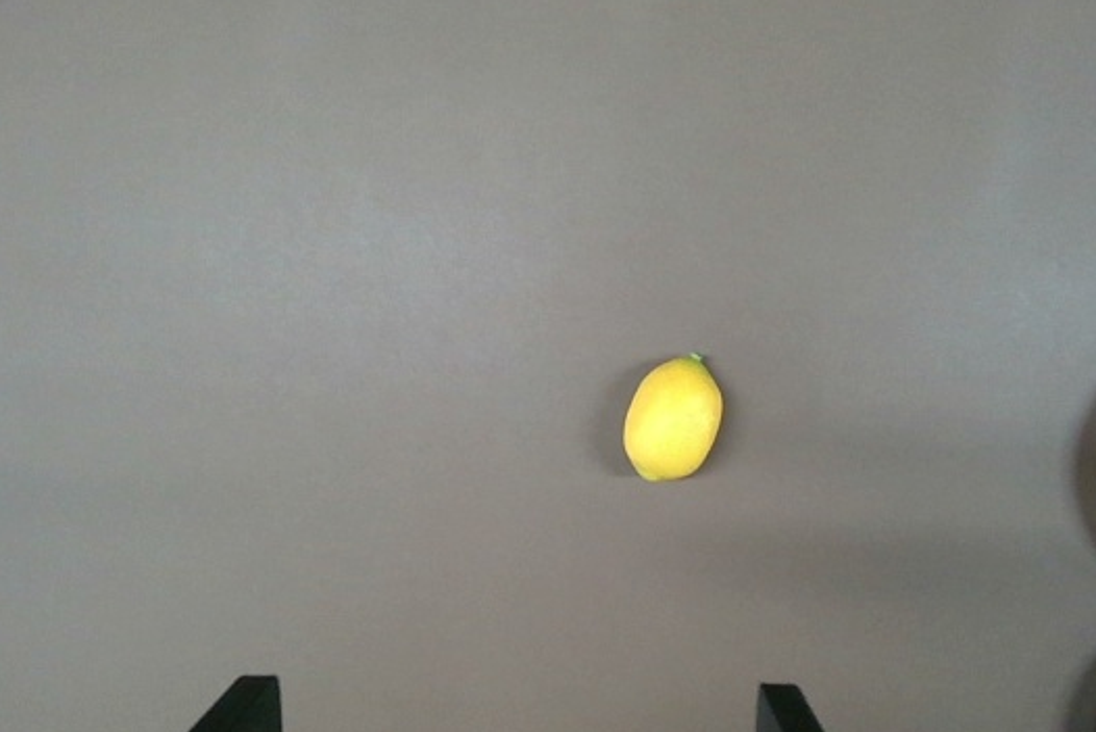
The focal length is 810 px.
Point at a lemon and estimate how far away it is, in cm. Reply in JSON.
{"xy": [674, 420], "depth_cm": 54.1}
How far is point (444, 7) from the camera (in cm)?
58.0
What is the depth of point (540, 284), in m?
0.59
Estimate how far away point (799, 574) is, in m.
0.60
